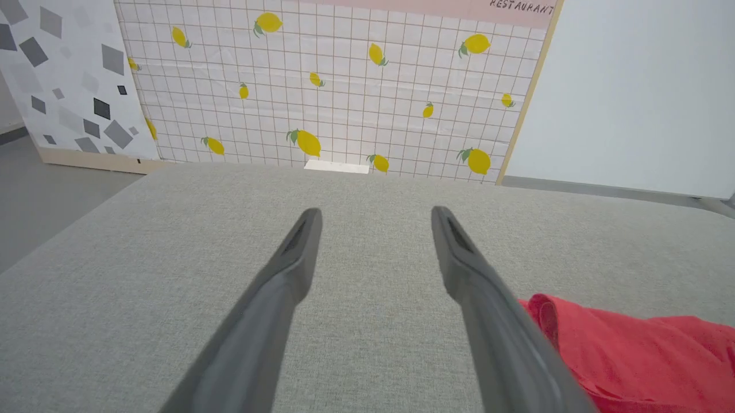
Compare the depth of the spot at pixel [250, 207] and the lemon-print grid panel at [344, 86]. Which is farther?
the lemon-print grid panel at [344, 86]
The spot at pixel [307, 330] is how far from the camera? Round it. Spell it out.
twenty-two centimetres
If you stretched a string from the spot at pixel [449, 341] straight to the lemon-print grid panel at [344, 86], how long would it be? Round it. Spell it out.
seventy-nine centimetres
What distance is the spot at pixel [449, 341] from the camera at? Round it. Spell it out.
twenty-two centimetres
